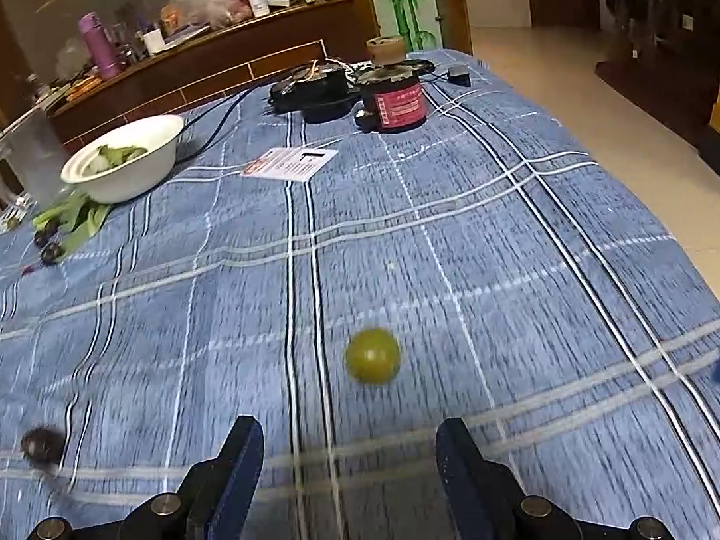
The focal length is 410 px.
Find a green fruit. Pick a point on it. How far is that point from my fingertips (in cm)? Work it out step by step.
Where the fingertips would meet: at (350, 431), depth ≈ 12.9 cm
Green fruit: at (372, 357), depth ≈ 17.2 cm
Ahead = object depth - fingertip depth = 17.2 - 12.9 = 4.3 cm
Right of the fingertips ≈ 0.9 cm
Down from the fingertips ≈ -2.0 cm
Straight-line distance = √(ahead² + right² + down²) = √(4.3² + 0.9² + (-2.0)²) = 4.8 cm
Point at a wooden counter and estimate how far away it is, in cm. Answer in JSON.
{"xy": [193, 60], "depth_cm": 85.8}
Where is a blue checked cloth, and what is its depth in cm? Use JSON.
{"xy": [519, 259], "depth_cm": 21.0}
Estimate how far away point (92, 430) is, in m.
0.198
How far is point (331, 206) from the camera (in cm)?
28.4
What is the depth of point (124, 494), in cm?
16.9
